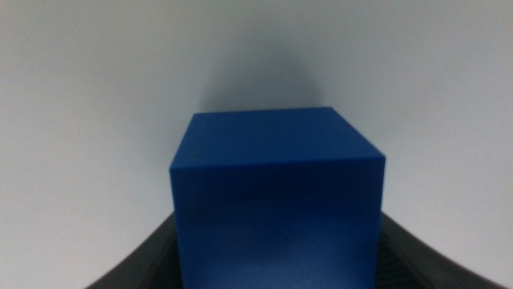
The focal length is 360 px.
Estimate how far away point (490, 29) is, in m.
0.157
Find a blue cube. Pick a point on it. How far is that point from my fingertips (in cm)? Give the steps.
Where the fingertips would meet: at (271, 233), depth ≈ 11.9 cm
Blue cube: at (276, 169), depth ≈ 9.6 cm
Forward = object depth - fingertip depth = 9.6 - 11.9 = -2.3 cm
Right of the fingertips ≈ 0.1 cm
Down from the fingertips ≈ -2.2 cm
Straight-line distance = √(forward² + right² + down²) = √((-2.3)² + 0.1² + (-2.2)²) = 3.2 cm
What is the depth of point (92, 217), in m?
0.184
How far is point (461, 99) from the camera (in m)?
0.169
